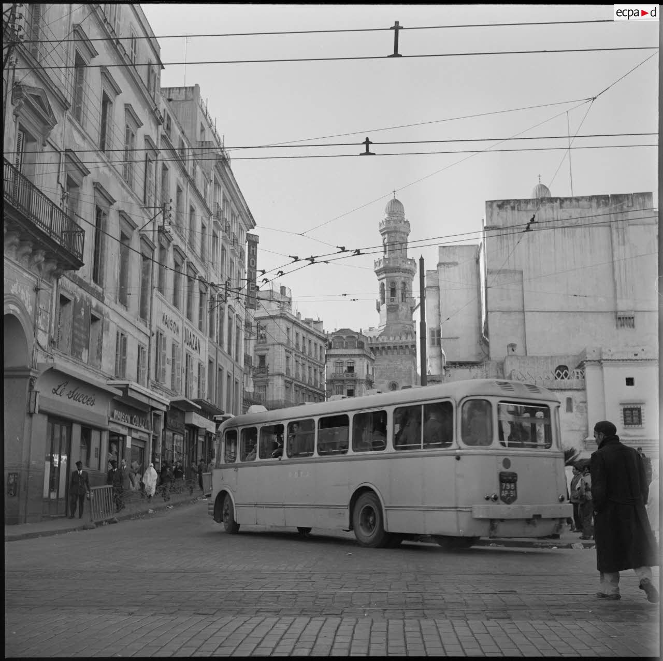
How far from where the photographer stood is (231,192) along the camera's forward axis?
52156 millimetres

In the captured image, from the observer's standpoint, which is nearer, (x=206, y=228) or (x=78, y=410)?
(x=78, y=410)

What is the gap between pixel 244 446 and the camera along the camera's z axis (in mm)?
19375

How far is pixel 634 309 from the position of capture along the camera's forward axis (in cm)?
5359

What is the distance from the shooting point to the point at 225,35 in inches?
460

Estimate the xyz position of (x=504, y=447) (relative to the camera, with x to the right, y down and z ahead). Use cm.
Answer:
(275, 185, 1380)

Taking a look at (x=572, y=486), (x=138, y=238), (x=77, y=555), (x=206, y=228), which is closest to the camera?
(x=77, y=555)

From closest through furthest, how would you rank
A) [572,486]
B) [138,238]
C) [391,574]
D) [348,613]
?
[348,613]
[391,574]
[572,486]
[138,238]

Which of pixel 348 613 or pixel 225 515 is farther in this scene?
pixel 225 515

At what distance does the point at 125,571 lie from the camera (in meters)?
11.1

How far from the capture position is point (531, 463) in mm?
13938

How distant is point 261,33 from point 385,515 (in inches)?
316

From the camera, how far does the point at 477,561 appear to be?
12.7m

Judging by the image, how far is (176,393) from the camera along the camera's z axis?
39.3 metres

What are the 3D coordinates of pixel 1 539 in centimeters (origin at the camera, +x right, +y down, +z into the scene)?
(-186, 118, 492)

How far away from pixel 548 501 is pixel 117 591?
24.7 ft

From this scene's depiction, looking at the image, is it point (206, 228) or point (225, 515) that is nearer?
point (225, 515)

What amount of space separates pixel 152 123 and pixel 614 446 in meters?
29.8

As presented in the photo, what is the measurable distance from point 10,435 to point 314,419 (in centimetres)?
860

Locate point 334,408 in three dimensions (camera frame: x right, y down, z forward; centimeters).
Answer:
(6, 149, 1656)

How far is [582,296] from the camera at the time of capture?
5428cm

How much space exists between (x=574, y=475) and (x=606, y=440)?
11438mm

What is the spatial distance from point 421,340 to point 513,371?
25662 mm
